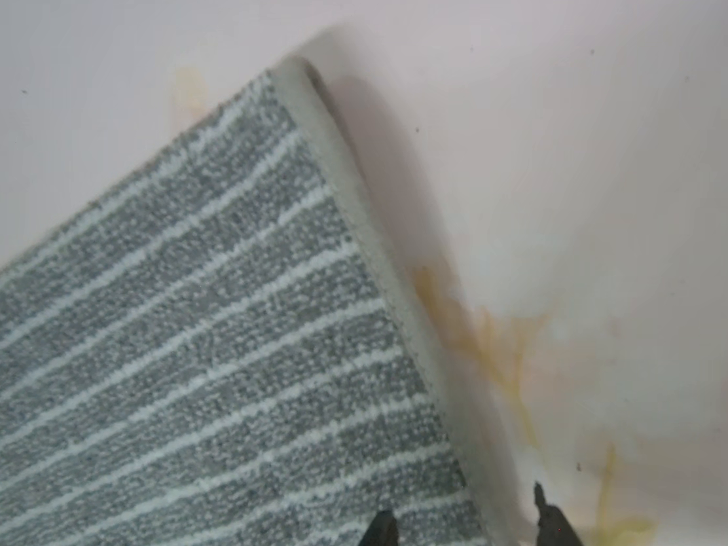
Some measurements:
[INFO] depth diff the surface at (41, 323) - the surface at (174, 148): 2.8 cm.
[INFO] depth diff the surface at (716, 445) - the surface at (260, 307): -3.9 cm.
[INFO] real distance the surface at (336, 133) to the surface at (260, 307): 4.6 cm.
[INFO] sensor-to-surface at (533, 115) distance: 9.5 cm.
